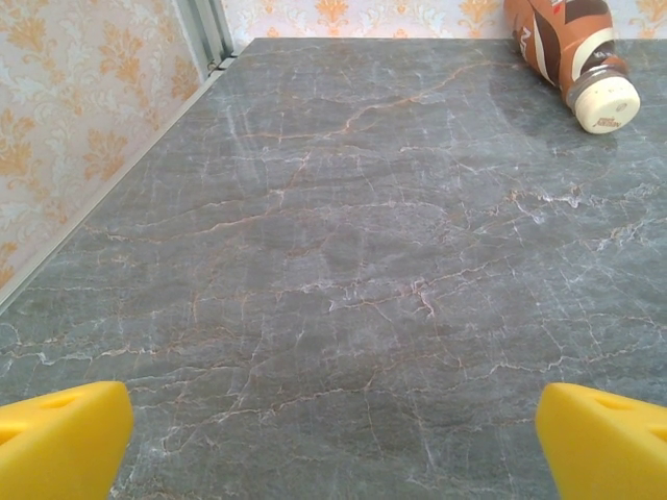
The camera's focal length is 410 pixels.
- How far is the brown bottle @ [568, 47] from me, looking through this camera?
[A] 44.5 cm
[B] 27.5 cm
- B
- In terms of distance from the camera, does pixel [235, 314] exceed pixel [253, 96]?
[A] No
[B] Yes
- A
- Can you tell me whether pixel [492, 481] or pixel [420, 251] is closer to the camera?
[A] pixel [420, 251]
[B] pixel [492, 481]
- B
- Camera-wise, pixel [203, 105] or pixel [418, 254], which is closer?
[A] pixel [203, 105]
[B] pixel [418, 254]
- B
